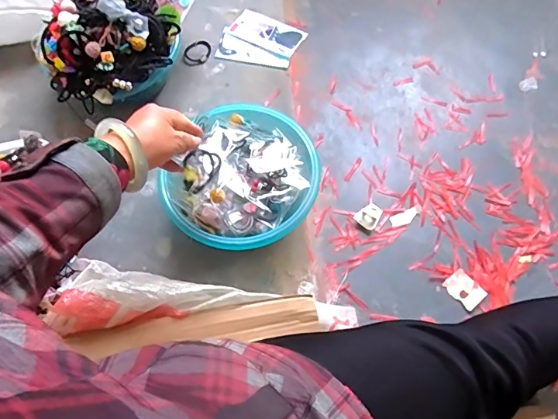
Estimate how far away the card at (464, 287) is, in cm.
79.2
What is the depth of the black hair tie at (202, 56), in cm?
77.9
